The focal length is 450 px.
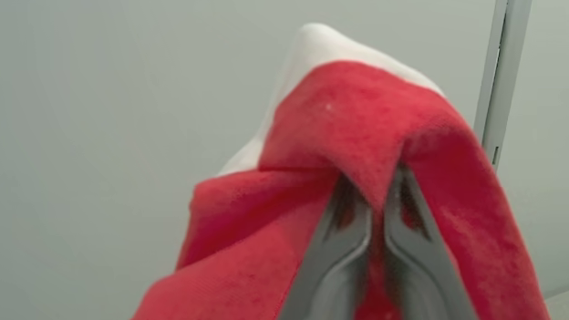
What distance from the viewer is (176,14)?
516 millimetres

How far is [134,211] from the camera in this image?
571 mm

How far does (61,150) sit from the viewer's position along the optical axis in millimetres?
520

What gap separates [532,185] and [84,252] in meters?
0.80

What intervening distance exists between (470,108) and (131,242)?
557mm

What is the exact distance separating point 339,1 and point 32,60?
0.35 m

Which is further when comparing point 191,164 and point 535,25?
point 535,25

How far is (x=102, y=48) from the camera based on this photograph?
50.1 cm

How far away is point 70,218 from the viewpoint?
546mm

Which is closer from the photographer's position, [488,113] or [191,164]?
[191,164]

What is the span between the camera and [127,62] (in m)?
0.52

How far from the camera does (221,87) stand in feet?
1.84

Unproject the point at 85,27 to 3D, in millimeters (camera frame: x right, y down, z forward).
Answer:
(-200, -136, 489)

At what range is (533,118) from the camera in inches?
31.08

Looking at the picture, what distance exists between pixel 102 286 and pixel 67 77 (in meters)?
0.25

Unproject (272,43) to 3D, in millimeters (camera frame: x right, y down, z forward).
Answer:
(-12, -148, 567)

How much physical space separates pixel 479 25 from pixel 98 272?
2.143 ft

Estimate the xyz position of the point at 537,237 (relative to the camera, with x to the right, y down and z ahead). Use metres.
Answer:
(0.557, 0.172, 0.902)

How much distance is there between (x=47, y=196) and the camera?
530 mm

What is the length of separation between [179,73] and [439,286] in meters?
0.51
